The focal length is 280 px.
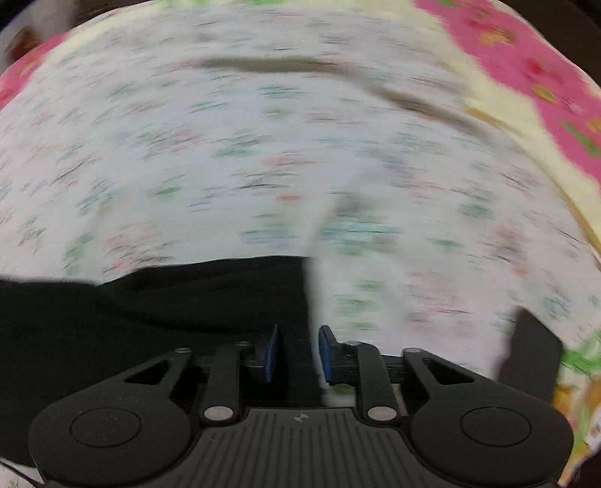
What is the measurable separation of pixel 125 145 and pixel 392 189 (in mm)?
230

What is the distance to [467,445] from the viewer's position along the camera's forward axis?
0.040 meters

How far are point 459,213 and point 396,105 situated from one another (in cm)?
14.1

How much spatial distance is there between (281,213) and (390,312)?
8.8 centimetres

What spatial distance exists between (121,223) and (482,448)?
0.698 ft

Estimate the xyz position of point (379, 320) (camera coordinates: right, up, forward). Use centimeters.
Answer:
(4.2, -3.2, 14.7)

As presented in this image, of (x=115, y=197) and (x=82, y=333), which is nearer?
(x=82, y=333)

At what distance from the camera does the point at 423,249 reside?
0.164m

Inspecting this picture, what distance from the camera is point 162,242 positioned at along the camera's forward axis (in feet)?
0.518

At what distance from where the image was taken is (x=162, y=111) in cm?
22.1

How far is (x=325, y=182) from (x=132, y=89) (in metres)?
0.279

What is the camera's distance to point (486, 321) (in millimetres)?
148

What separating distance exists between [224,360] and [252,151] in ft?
0.531

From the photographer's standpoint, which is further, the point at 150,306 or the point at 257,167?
the point at 257,167

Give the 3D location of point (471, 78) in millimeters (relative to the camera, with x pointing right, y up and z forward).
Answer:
(254, 277, 295)

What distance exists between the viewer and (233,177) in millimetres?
180

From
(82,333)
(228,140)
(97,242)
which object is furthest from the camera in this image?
(228,140)

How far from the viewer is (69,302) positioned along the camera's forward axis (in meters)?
0.121

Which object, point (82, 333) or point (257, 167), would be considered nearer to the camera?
point (82, 333)

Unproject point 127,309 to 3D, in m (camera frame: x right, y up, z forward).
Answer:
(-0.095, -0.026, 0.127)

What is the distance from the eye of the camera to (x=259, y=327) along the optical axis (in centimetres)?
13.2

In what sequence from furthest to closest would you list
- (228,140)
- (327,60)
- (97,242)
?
(327,60)
(228,140)
(97,242)

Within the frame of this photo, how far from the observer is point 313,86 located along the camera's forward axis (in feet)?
0.804
